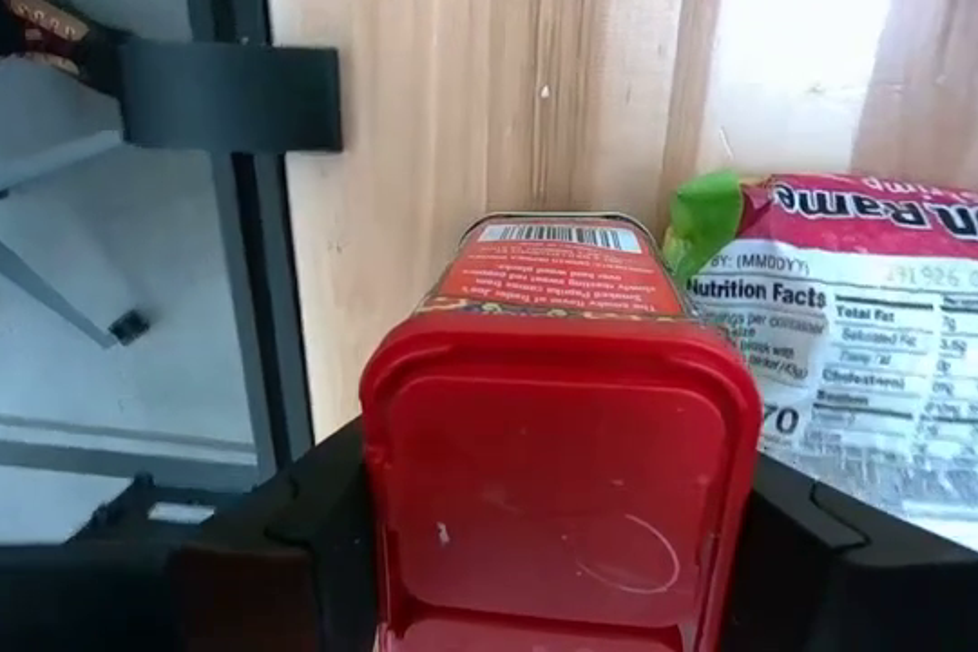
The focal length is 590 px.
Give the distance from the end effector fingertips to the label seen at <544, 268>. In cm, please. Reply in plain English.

About 3.3 cm straight-line.

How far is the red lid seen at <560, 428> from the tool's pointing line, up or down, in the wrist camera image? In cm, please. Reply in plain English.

Moving 2.1 cm up aligns it.

